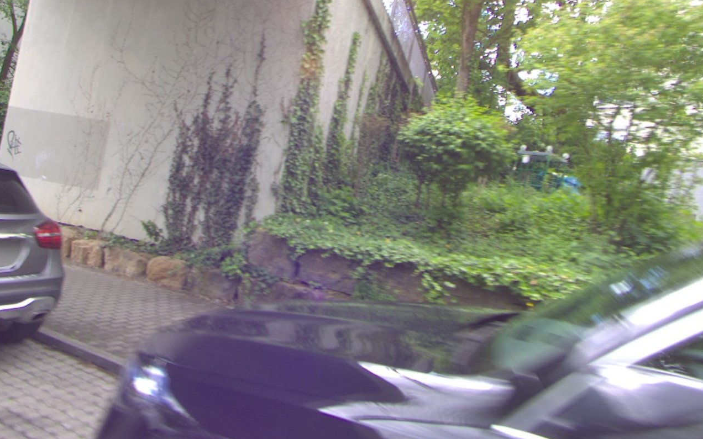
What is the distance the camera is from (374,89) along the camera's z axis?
10.8 m

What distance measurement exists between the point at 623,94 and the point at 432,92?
982 centimetres

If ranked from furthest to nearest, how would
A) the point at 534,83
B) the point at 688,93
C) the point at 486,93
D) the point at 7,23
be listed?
1. the point at 7,23
2. the point at 486,93
3. the point at 534,83
4. the point at 688,93

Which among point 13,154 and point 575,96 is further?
point 13,154

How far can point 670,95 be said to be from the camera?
253 inches

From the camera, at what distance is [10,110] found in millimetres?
9247

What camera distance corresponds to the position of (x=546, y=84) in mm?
6521

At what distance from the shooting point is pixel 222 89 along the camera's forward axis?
7.94 m

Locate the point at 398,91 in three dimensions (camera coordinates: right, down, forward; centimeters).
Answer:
(104, -280, 1244)

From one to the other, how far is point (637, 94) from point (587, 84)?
895 millimetres

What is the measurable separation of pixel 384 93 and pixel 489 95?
4480 mm

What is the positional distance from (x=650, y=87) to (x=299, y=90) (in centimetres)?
416

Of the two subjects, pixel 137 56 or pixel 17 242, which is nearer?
pixel 17 242

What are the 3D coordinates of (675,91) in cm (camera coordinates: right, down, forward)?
(348, -135, 629)

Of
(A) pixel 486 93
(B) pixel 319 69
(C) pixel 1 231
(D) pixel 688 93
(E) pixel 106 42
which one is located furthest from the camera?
(A) pixel 486 93

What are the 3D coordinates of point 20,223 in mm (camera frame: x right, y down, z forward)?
(-2330, 32, 3614)

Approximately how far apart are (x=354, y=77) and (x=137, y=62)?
12.3 ft

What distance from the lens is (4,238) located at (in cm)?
344

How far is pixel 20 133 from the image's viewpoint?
30.0 feet

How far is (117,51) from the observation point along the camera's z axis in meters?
8.58

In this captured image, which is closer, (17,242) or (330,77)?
(17,242)

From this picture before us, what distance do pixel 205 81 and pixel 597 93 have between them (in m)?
5.31

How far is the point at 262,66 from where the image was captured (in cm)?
778
